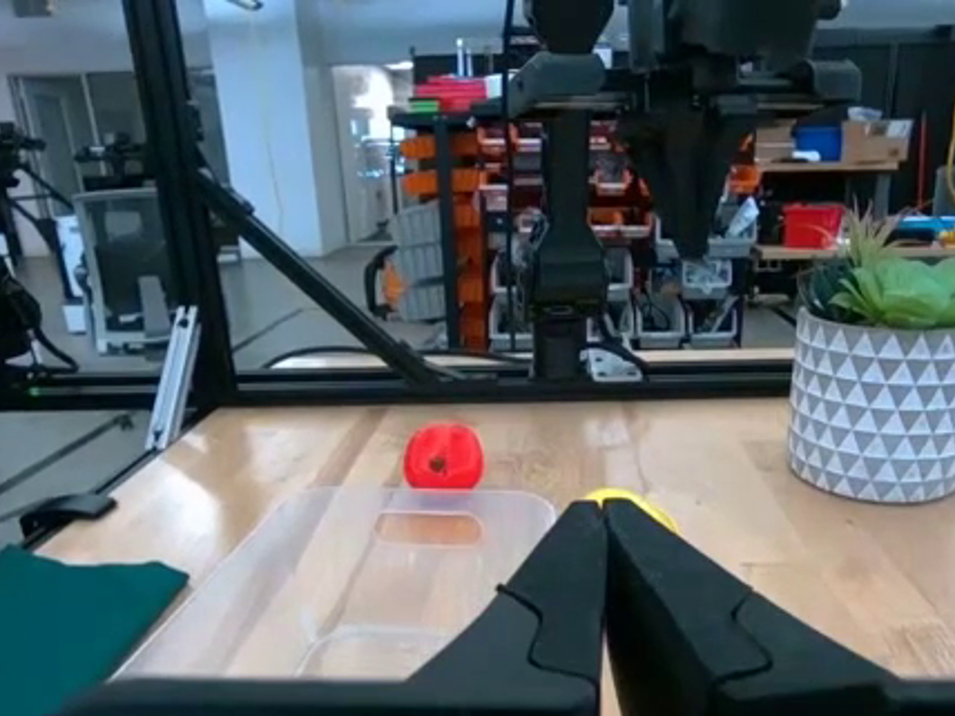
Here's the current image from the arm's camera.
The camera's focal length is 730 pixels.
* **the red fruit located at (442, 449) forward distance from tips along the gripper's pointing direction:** 385 mm.
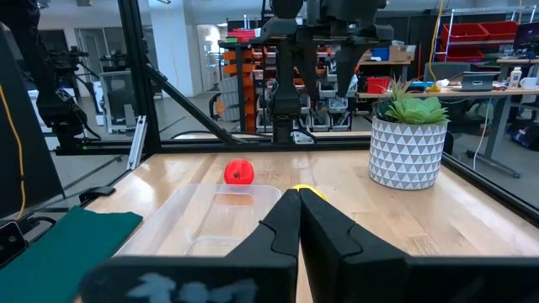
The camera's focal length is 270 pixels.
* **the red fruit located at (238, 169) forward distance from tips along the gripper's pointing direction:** 386 mm.
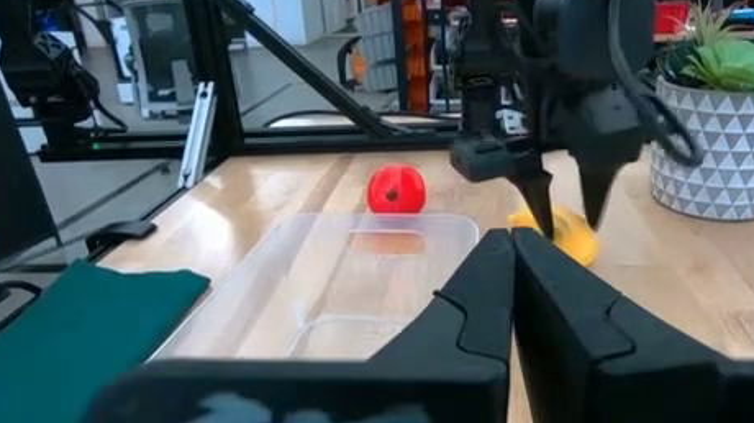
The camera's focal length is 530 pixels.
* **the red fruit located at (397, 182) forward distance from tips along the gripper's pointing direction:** 387 mm.
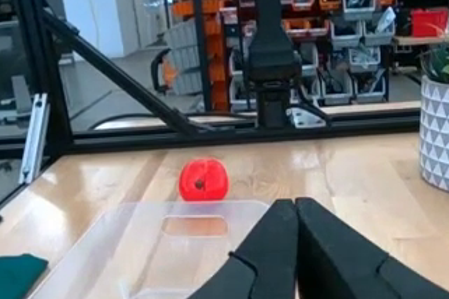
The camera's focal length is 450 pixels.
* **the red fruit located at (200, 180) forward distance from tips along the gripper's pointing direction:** 377 mm.
